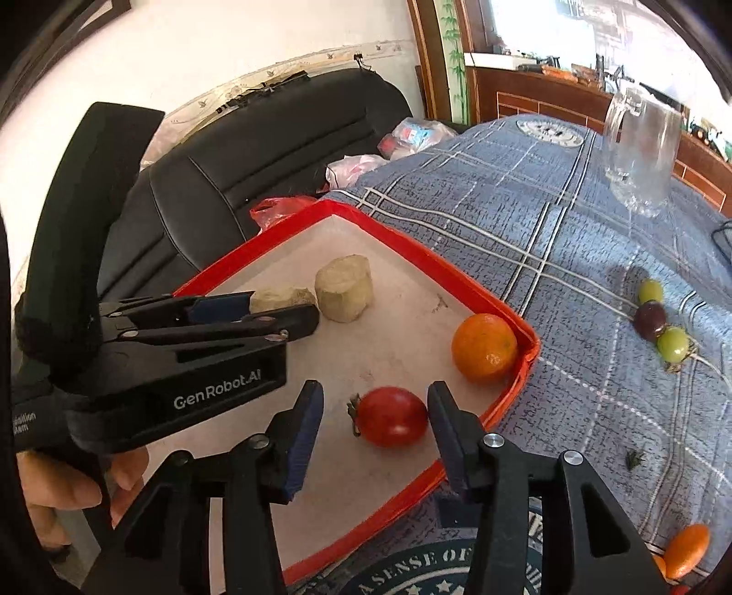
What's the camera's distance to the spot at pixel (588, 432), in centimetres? 11.1cm
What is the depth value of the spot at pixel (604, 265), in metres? 0.169m
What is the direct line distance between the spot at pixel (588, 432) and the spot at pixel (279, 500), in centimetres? 15.3cm
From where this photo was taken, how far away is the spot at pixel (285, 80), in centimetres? 77.0cm
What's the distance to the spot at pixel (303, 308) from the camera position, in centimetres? 14.9cm
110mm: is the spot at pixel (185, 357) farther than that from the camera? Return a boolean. False
